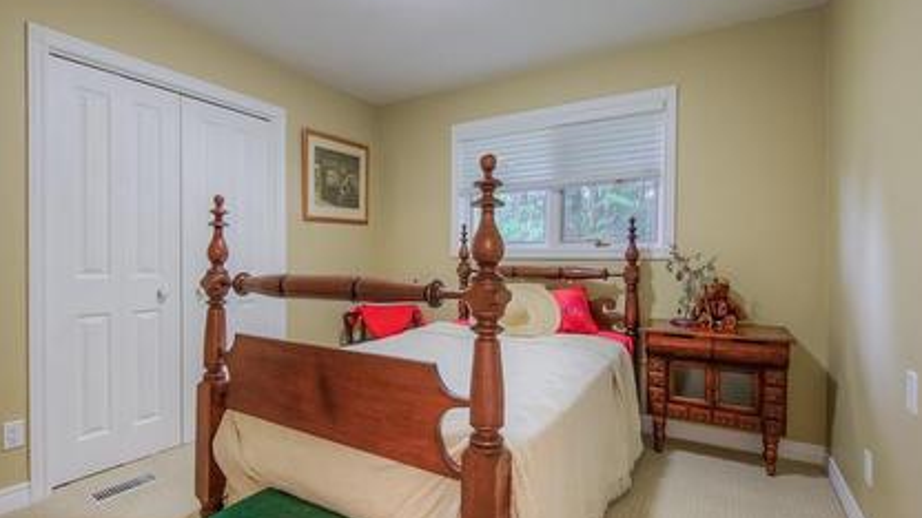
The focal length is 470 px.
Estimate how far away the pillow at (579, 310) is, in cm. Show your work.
Endpoints: (576, 285), (576, 334)
Physical size ~ 29.5 cm
Size in the image = 334 - 285 = 49 px
Distance = focal length * physical size / size in the image = 470 * 29.5 / 49 = 283.0 cm
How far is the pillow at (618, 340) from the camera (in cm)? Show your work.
Endpoints: (600, 332), (634, 351)
Physical size ~ 23.2 cm
Size in the image = sqrt((634 - 600)**2 + (351 - 332)**2) = 39 px
Distance = focal length * physical size / size in the image = 470 * 23.2 / 39 = 279.6 cm
